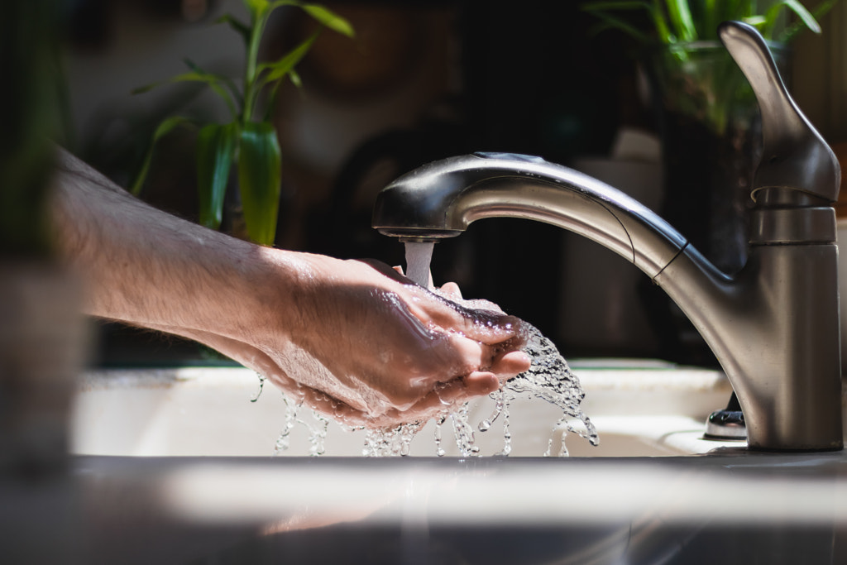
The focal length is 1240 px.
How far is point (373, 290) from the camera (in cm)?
60.3
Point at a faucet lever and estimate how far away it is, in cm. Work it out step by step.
Pixel: (781, 122)
Edges: (734, 21), (825, 201)
Size in the image = sqrt((825 - 734)**2 + (201 - 21)**2) = 202 px
True size ~ 10.1 cm
Distance = focal length * true size / size in the image = 1240 * 10.1 / 202 = 62.0 cm
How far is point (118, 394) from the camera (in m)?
0.861
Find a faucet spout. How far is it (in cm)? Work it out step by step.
Pixel: (721, 306)
Edges: (430, 164), (837, 363)
Size in the image = sqrt((837 - 430)**2 + (363 - 164)**2) = 453 px
True size ~ 22.8 cm
Distance = focal length * true size / size in the image = 1240 * 22.8 / 453 = 62.4 cm
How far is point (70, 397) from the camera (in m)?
0.292
